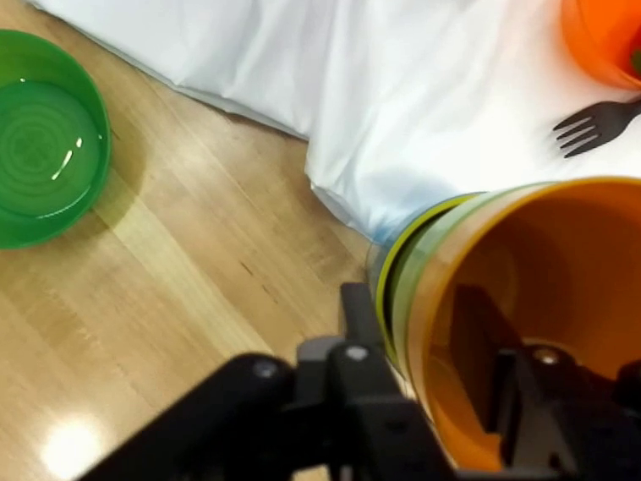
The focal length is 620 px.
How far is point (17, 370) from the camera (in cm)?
39.7
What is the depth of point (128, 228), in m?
0.392
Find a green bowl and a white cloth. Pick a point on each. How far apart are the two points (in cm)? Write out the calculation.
Green bowl: at (2, 119), depth ≈ 38.5 cm
White cloth: at (392, 56), depth ≈ 38.4 cm
Gap in the image plane ≈ 24.5 cm
Depth gap = 38.5 - 38.4 = 0.1 cm
Distance = sqrt(gap in the image plane^2 + depth gap^2) = sqrt(24.5^2 + 0.1^2) = 24.5 cm
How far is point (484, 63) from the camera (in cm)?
38.5
